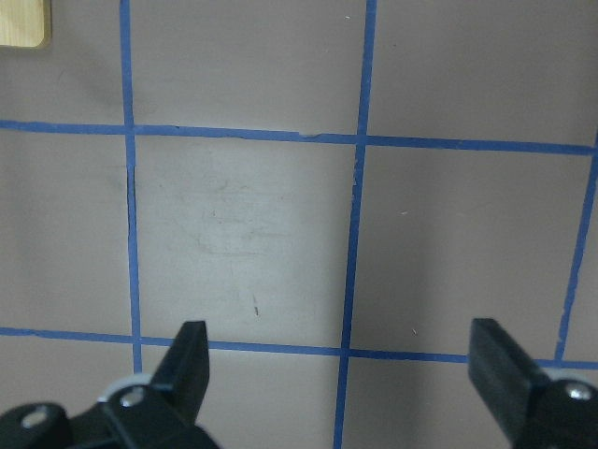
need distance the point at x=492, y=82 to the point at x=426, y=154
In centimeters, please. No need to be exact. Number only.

9

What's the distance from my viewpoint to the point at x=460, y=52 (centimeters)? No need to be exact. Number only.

43

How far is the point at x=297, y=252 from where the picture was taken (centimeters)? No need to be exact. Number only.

47

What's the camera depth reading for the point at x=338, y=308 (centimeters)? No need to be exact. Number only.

49

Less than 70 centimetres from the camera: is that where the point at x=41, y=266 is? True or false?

True

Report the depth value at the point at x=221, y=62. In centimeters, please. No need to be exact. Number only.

43

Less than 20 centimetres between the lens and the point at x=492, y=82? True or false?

False

